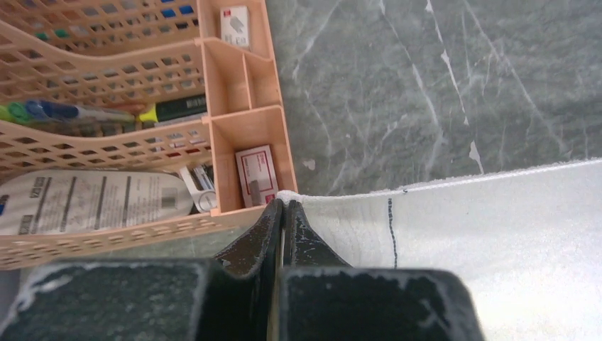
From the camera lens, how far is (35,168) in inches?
11.25

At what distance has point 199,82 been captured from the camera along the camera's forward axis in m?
0.344

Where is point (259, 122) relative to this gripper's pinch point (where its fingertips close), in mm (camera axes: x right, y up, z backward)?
(-31, 63, -133)

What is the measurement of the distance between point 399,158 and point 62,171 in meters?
0.342

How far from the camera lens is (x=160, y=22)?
13.76 inches

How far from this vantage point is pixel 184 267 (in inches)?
1.33

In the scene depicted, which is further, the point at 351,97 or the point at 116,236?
the point at 351,97

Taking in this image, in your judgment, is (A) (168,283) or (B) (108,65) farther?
(B) (108,65)

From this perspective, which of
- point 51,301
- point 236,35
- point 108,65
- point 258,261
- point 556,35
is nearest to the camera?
point 51,301

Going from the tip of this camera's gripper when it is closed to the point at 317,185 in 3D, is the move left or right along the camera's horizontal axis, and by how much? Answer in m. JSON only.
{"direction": "right", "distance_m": 0.025}

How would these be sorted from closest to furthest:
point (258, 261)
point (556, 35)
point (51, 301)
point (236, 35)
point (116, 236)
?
point (51, 301) → point (258, 261) → point (116, 236) → point (236, 35) → point (556, 35)

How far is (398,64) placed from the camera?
0.363 m

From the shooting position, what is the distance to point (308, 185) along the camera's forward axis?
331 mm

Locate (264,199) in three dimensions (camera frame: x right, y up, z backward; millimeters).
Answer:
(-36, -28, -312)

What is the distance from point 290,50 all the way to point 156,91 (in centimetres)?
16.5

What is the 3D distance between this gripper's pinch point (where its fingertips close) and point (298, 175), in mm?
186

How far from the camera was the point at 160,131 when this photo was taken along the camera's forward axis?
0.865 ft

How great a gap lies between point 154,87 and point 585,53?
495 mm

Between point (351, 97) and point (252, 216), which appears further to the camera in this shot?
point (351, 97)

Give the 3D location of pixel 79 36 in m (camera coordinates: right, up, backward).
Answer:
(-0.246, 0.151, -0.337)

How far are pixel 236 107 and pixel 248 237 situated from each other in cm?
26.8

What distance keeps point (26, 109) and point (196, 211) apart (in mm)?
159

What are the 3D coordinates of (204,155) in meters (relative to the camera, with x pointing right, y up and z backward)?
(-0.103, 0.018, -0.332)

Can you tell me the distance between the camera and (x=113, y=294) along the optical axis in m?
0.032

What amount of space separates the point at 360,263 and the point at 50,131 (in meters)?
0.272

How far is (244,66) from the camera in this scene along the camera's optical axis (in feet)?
0.997

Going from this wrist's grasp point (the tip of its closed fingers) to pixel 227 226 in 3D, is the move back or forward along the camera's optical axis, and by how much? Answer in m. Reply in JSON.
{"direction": "forward", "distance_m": 0.164}
